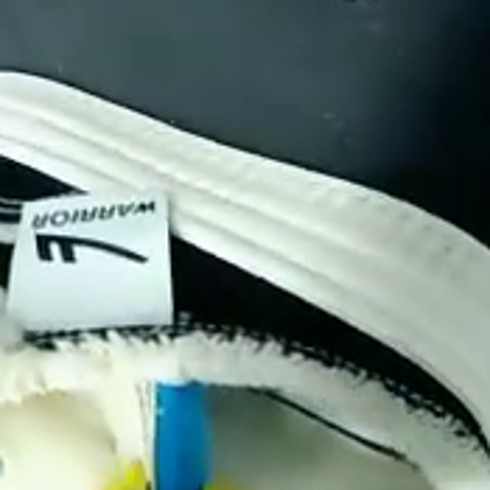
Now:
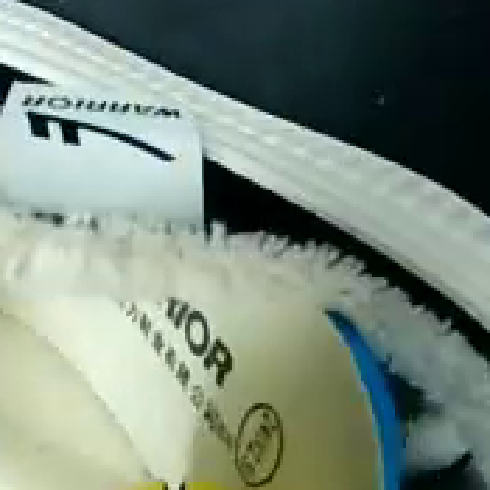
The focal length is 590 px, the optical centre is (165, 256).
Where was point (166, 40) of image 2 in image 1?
[150, 90]
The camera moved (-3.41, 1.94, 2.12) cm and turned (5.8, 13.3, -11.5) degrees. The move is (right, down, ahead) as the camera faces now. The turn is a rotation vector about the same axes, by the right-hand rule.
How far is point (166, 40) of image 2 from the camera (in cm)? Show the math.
In image 1: (150, 90)
Lens distortion: too large to triangulate
Estimated depth ~ 13.9 cm
